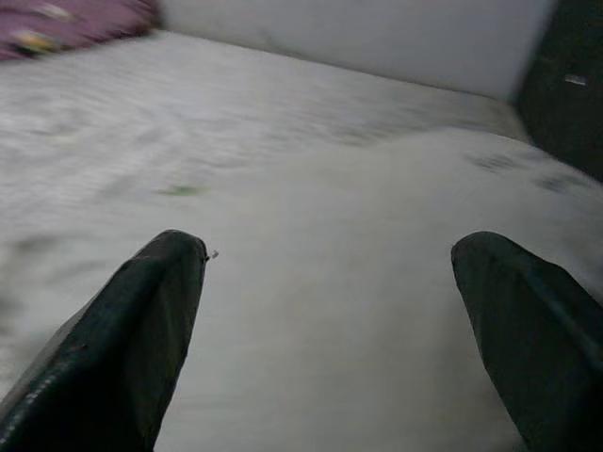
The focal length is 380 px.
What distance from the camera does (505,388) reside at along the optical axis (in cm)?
8.0

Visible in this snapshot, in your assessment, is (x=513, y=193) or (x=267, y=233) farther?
(x=513, y=193)

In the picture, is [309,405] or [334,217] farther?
[334,217]

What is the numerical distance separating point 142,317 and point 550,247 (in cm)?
32.5

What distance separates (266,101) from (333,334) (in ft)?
2.74

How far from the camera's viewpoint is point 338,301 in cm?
21.6

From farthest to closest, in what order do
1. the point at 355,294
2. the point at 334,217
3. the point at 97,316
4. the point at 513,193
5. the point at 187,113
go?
1. the point at 187,113
2. the point at 513,193
3. the point at 334,217
4. the point at 355,294
5. the point at 97,316

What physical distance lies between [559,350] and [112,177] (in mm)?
623

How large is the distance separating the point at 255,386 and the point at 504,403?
0.402 feet

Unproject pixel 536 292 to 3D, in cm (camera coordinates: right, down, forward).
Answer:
(4.3, 1.3, 7.0)

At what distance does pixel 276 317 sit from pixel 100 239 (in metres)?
0.16

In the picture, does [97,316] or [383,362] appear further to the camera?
[383,362]

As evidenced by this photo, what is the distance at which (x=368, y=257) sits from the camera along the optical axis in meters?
0.24

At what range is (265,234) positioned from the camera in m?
0.26

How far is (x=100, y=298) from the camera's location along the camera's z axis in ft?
0.21

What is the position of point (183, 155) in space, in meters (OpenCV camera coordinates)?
(-0.205, -0.115, 0.673)

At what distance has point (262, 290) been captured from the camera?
21.9cm

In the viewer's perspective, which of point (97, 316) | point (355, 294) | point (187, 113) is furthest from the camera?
point (187, 113)

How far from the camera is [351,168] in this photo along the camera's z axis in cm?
34.4

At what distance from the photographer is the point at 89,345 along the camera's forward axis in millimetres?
56

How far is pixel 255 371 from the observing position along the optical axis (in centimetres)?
18.3

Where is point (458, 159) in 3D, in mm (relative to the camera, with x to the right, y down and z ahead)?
(154, -61, 375)

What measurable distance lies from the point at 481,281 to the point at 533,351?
23 millimetres
